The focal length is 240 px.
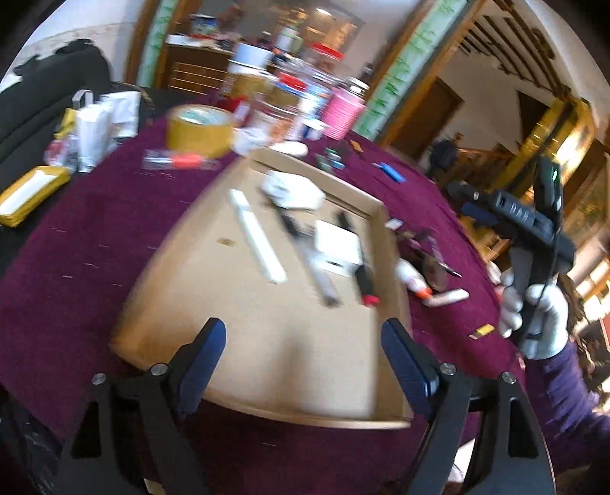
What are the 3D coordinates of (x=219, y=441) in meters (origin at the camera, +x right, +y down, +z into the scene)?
(-0.055, 0.123, 0.111)

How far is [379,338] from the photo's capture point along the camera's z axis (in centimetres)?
21.8

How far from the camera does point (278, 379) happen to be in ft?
0.51

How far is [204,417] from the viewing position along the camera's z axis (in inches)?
4.65

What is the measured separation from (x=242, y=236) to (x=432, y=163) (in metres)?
3.51

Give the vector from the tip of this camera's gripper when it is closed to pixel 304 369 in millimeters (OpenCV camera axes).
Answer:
(1, 55, 38)

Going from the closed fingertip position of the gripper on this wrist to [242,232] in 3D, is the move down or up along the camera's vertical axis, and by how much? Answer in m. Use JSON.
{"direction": "up", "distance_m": 0.059}

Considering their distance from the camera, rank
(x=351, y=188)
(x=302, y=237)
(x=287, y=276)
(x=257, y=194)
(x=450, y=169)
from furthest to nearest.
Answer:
(x=450, y=169) > (x=351, y=188) > (x=257, y=194) > (x=302, y=237) > (x=287, y=276)

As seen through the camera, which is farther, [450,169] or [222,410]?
[450,169]

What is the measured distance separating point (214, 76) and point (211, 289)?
131.4cm

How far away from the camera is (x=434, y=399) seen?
6.0 centimetres

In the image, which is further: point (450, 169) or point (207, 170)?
point (450, 169)

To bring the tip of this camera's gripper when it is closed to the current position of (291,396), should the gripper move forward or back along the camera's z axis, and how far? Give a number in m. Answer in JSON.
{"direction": "forward", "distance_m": 0.020}

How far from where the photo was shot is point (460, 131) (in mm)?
3740

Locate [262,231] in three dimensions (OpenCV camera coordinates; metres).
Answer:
(-0.044, -0.026, 0.248)

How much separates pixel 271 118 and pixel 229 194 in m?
0.18

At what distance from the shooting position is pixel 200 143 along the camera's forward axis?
0.27 metres

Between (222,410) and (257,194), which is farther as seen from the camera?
(257,194)

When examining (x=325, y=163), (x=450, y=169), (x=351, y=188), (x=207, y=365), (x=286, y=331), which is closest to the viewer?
(x=207, y=365)

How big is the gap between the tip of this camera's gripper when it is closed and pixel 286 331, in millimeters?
62

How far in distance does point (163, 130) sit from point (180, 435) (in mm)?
412

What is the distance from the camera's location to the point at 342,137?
640mm

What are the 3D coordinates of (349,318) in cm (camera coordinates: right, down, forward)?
(4.4, 6.1, 21.8)

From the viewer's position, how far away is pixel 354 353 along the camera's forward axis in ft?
0.64

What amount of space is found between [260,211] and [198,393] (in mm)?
221

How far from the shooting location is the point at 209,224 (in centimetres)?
22.0

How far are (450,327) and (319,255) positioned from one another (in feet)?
0.80
